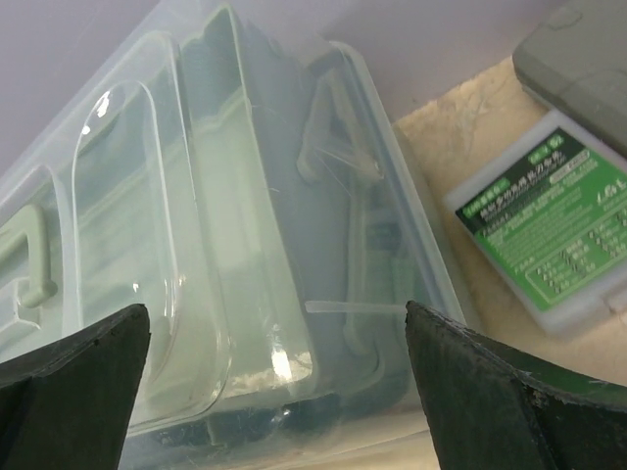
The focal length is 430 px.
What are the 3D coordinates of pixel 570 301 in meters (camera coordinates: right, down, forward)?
(0.129, 0.033, 0.223)

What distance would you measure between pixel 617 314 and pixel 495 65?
8.08 inches

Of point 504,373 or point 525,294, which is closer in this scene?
point 504,373

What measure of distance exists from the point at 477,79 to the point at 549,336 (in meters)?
0.205

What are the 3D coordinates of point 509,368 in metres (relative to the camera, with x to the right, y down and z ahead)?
(0.039, 0.027, 0.088)

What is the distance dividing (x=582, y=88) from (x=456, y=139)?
10.2 cm

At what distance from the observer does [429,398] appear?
0.413 ft

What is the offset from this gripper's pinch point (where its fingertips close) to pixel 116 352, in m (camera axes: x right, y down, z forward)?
(-0.041, 0.004, -0.036)

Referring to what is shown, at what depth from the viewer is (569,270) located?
0.227m

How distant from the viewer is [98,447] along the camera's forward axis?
100mm

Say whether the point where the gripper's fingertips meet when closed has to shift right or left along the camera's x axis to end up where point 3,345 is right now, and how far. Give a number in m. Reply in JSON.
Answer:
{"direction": "left", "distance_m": 0.163}

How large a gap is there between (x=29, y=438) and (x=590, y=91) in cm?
29.3

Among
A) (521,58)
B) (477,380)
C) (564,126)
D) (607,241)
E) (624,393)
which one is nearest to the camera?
(624,393)

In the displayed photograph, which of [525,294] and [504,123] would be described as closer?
[525,294]

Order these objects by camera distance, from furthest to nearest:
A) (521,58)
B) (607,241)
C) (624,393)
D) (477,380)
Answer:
(521,58) > (607,241) > (477,380) > (624,393)

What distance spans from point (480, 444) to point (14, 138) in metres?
0.418

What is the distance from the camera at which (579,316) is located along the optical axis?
0.736 feet

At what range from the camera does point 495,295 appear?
283 millimetres

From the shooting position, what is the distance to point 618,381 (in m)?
0.234

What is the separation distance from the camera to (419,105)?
37.4 cm

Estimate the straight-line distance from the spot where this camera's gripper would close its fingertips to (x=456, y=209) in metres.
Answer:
0.170

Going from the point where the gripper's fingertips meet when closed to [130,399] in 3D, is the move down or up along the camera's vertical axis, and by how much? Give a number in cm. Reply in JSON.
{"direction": "down", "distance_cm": 2.1}

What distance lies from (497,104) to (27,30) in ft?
1.108

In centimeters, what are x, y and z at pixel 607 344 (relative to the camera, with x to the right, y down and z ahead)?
(16.1, 6.0, 24.3)

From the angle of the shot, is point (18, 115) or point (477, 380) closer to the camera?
point (477, 380)

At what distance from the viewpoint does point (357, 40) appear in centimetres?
31.1

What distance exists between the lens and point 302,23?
0.953 feet
